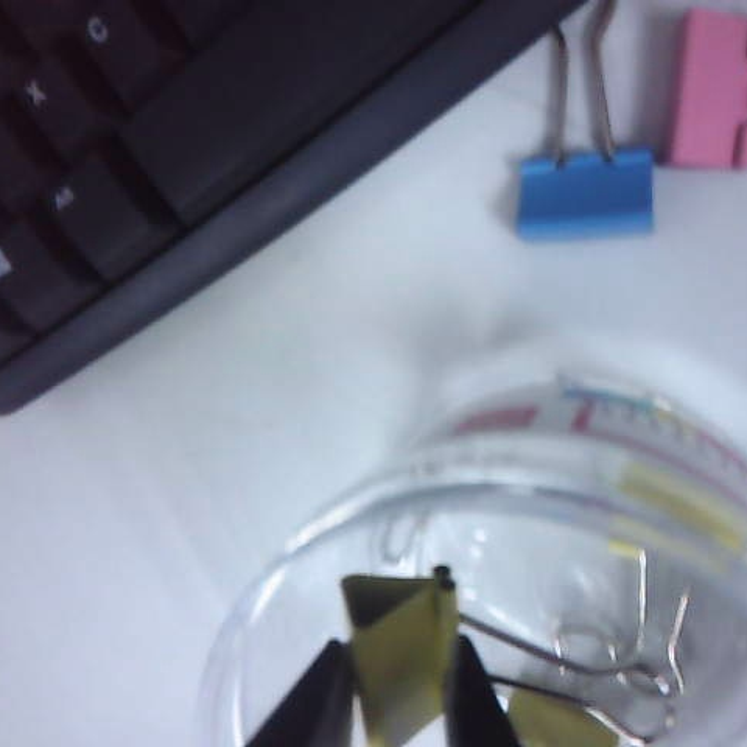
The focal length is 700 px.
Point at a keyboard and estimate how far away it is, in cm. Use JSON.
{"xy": [150, 139], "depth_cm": 13.6}
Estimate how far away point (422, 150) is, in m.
0.146
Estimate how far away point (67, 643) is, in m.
0.205
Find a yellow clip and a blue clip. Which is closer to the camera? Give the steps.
Yellow clip: pixel (405, 618), depth: about 9.4 cm
Blue clip: pixel (589, 195), depth: about 13.3 cm
Compare the depths: 9.4 < 13.3
Answer: yellow clip
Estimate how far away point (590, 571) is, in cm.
15.7
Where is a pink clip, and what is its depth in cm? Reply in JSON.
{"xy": [724, 45], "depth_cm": 12.2}
